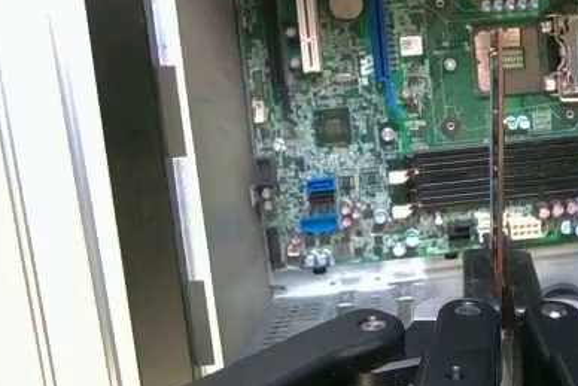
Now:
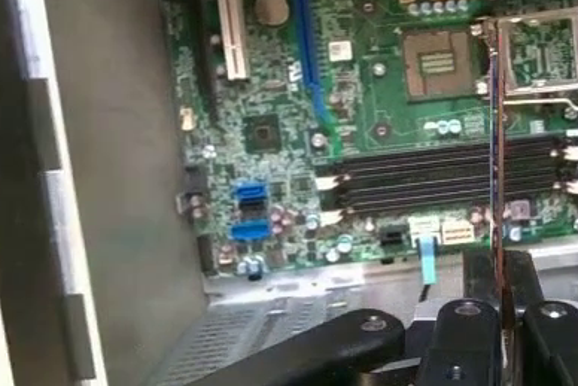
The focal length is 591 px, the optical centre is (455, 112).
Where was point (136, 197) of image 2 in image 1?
[219, 188]
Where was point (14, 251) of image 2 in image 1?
[139, 237]
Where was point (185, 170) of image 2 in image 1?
[256, 163]
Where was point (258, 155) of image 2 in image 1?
[327, 149]
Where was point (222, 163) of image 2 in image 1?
[292, 156]
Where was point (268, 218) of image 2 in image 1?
[337, 211]
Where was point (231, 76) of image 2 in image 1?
[306, 69]
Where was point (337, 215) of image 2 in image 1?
[407, 209]
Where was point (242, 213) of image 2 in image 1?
[310, 206]
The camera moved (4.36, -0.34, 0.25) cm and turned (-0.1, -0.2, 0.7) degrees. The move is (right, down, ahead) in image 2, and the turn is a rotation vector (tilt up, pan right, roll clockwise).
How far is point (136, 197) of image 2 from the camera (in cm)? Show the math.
In image 1: (219, 188)
Lens distortion: small
Corrected for the turn = (219, 188) rotated by (0.1, 0.2, -0.7) degrees = (222, 190)
Disparity in x = 222 - 136 = 86 px
Pixels from centre = 222 - 455 = -233 px
Depth = (focal length * move right - pixels from centre * move ahead) / disparity = (591 * 4.36 - (-233) * 0.25) / 86 = (2576.76 - (-58.25)) / 86 = 2635.01 / 86 = 30.6 cm
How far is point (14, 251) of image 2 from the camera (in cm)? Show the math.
In image 1: (139, 237)
Lens distortion: too large to triangulate
Depth ≈ 20.0 cm
